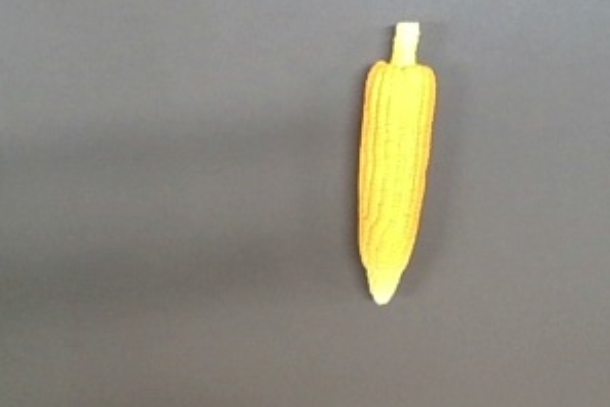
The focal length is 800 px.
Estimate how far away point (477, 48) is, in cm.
58.8
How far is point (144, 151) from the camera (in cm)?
60.4
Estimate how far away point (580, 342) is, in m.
0.63
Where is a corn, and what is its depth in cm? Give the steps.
Position in the image: (403, 87)
Edges: (381, 303), (406, 22)
Size in the image = sqrt((406 - 381)**2 + (303 - 22)**2) = 282 px
Physical size ~ 20.7 cm
Depth = focal length * physical size / size in the image = 800 * 20.7 / 282 = 58.7 cm
